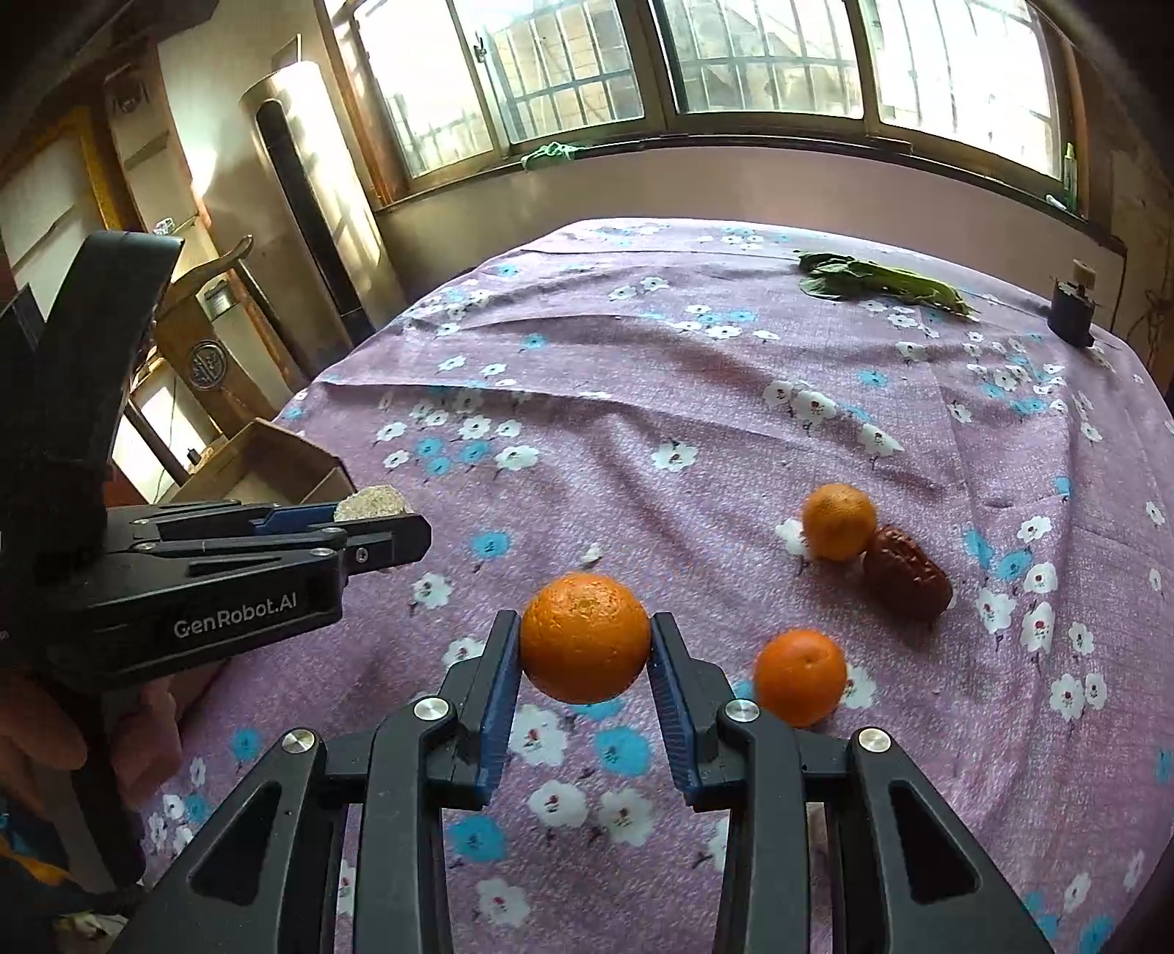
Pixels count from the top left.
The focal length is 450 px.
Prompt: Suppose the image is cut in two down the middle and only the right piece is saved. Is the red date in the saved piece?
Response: Yes.

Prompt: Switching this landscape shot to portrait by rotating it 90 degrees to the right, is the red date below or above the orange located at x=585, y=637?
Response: Below.

